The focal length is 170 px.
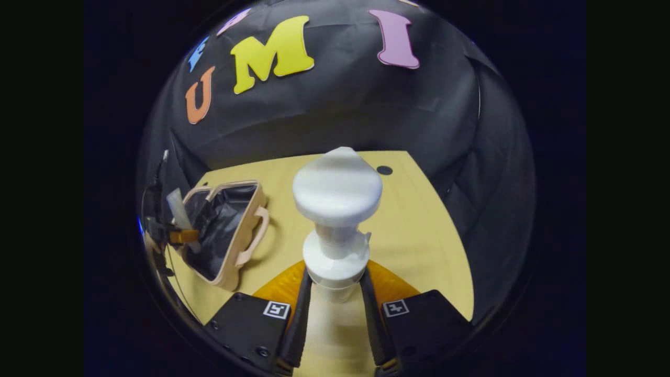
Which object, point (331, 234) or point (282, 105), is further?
point (282, 105)

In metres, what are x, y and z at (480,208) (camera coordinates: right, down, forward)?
(0.760, 0.022, 0.643)

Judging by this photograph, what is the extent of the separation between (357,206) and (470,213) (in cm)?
98.7

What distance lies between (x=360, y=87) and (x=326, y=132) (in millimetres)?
242

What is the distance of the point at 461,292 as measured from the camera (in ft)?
0.791

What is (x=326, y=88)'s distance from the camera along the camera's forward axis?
0.477 meters

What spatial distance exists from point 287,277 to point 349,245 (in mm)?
57

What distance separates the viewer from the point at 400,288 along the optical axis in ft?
0.300

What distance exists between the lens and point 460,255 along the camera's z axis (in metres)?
0.307

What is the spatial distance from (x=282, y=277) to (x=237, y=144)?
76.1 centimetres

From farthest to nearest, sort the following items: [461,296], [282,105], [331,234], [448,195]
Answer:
[448,195] > [282,105] > [461,296] > [331,234]

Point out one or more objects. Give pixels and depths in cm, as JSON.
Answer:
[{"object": "white pump bottle", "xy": [336, 209], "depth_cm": 6.4}]

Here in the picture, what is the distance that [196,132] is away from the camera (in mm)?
556

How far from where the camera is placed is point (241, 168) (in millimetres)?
692

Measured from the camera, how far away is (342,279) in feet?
0.332

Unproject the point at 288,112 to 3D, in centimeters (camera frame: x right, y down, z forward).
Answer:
(-16.8, -39.5, 55.1)

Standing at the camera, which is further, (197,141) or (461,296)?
(197,141)

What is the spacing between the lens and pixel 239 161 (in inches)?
28.42
